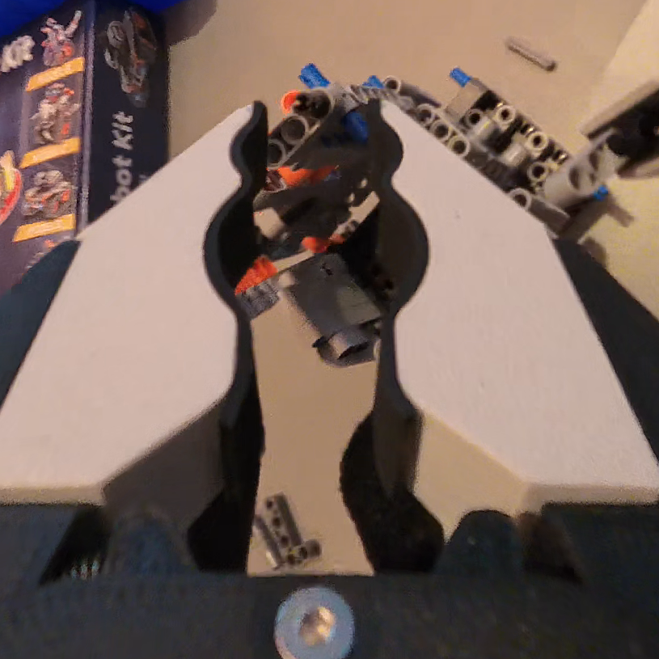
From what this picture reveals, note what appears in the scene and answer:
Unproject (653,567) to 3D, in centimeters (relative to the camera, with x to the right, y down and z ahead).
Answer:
(2.8, 1.9, 6.3)

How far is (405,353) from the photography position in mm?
79

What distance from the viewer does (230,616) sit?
0.056 metres

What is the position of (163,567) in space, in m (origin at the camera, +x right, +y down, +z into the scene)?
(-0.014, 0.019, 0.062)

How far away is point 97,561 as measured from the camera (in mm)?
70

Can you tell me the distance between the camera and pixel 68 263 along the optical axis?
3.52 inches

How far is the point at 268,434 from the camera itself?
1.100 feet

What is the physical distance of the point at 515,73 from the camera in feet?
0.858

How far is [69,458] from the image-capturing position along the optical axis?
70mm

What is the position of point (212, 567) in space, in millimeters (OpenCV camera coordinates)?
(-54, 101, 332)

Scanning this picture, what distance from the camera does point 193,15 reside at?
1.202 ft

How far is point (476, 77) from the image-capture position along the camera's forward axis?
270mm
